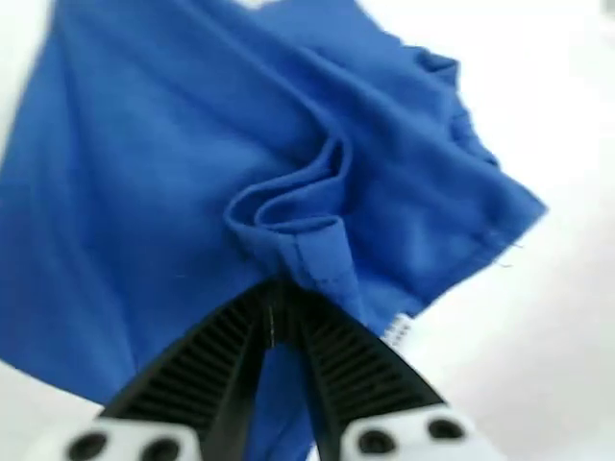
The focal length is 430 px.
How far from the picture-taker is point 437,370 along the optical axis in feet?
0.647

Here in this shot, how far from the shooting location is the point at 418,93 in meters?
0.120

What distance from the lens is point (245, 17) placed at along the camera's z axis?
118 mm

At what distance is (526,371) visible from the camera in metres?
0.198

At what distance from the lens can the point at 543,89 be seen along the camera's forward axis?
135mm

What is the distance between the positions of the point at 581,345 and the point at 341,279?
0.426 ft

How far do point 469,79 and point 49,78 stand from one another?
0.126 meters

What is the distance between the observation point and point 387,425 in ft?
0.247

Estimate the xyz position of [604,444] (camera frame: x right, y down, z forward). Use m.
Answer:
(0.157, 0.112, 0.227)

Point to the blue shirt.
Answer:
(164, 163)

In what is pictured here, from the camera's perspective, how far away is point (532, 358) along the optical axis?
19.4 cm

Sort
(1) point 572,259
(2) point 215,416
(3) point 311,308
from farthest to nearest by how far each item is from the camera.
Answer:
(1) point 572,259, (3) point 311,308, (2) point 215,416

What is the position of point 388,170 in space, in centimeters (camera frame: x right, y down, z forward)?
(2.4, -1.8, 12.6)

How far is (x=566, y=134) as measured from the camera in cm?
14.3

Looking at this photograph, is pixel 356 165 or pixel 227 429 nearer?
pixel 227 429

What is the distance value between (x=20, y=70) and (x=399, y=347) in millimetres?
171

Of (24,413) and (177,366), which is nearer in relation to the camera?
(177,366)

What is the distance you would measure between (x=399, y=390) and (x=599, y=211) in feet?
0.388
